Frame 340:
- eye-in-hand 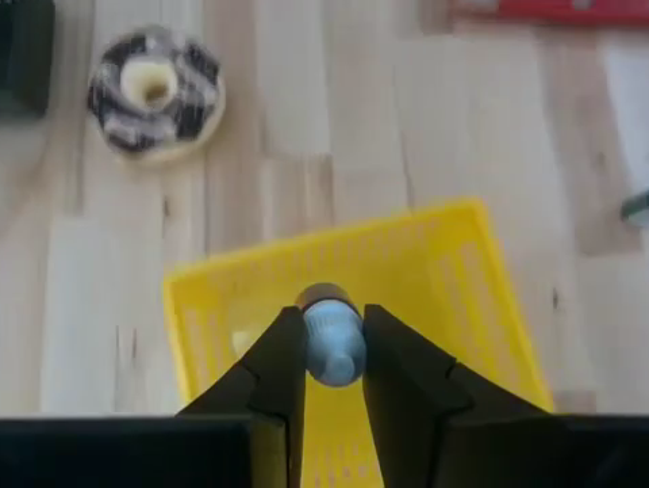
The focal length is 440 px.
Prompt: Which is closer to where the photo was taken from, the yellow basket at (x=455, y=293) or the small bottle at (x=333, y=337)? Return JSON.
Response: {"value": "small bottle"}

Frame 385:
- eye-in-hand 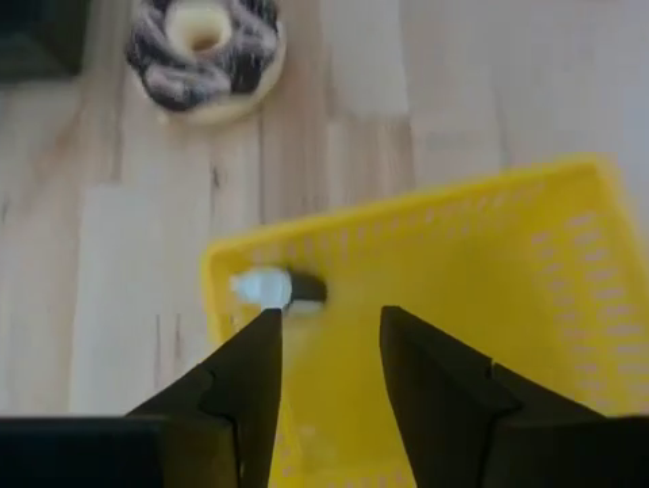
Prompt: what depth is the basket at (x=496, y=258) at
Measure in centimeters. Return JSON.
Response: {"value_cm": 21.1}

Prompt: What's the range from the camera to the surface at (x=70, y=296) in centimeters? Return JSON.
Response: {"value_cm": 21.6}

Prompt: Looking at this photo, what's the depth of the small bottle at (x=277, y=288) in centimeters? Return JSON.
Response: {"value_cm": 18.2}

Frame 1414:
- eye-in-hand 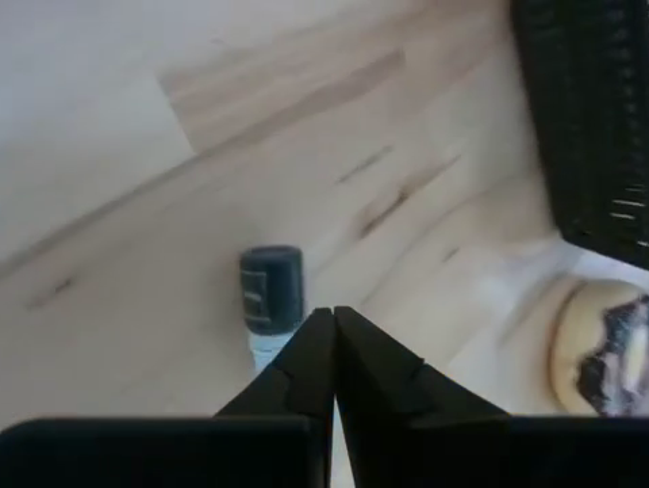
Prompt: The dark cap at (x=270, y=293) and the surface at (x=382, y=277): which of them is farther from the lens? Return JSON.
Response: {"value": "surface at (x=382, y=277)"}

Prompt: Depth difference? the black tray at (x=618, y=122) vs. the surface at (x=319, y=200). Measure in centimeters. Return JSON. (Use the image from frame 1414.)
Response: {"value_cm": 4.0}

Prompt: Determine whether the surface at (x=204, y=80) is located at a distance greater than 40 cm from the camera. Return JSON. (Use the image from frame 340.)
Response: {"value": false}

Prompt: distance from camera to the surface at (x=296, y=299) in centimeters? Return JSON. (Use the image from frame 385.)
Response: {"value_cm": 19.0}

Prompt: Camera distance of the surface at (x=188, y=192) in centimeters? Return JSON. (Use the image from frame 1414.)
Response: {"value_cm": 12.3}

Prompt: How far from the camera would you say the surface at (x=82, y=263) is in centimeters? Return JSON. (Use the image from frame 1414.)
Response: {"value_cm": 10.8}

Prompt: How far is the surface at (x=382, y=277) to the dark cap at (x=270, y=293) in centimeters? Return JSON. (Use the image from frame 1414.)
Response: {"value_cm": 5.8}

